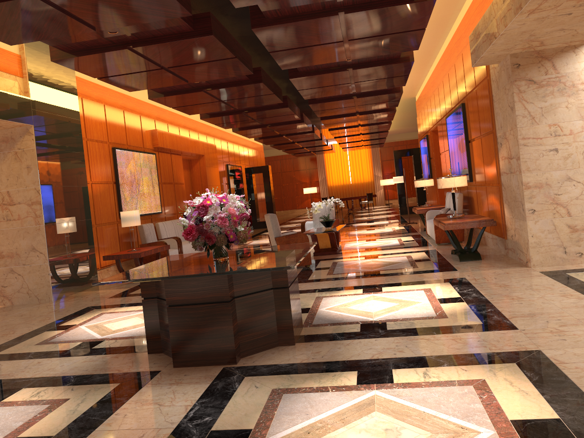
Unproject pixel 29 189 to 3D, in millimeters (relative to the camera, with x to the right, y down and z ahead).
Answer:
(-4049, -150, 7808)

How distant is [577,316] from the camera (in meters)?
4.21

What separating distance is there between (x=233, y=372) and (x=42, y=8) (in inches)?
151

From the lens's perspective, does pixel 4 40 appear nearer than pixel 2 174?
Yes

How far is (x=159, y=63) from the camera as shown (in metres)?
7.09

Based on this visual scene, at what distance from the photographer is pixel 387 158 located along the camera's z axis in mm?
30829

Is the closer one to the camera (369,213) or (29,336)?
(29,336)

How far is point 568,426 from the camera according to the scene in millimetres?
2453

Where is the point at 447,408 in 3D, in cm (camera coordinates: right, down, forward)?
(86, 116, 279)

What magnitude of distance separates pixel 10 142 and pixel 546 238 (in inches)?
309

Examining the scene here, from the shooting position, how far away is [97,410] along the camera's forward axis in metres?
3.28

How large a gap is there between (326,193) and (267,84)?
22089 millimetres

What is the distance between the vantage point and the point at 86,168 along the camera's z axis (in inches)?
363

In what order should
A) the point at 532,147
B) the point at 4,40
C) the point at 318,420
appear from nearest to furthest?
the point at 318,420
the point at 4,40
the point at 532,147

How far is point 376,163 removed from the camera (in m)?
30.8

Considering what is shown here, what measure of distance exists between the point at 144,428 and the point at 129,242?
315 inches

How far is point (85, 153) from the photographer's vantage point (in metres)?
9.22

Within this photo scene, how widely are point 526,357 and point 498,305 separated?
1440 mm

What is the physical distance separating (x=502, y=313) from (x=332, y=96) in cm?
787

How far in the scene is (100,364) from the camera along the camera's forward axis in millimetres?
4299

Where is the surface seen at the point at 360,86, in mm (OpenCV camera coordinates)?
(1388, -2277, 10293)

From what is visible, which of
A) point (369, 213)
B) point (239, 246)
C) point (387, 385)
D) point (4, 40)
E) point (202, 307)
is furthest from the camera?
point (369, 213)

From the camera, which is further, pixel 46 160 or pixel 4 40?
pixel 46 160
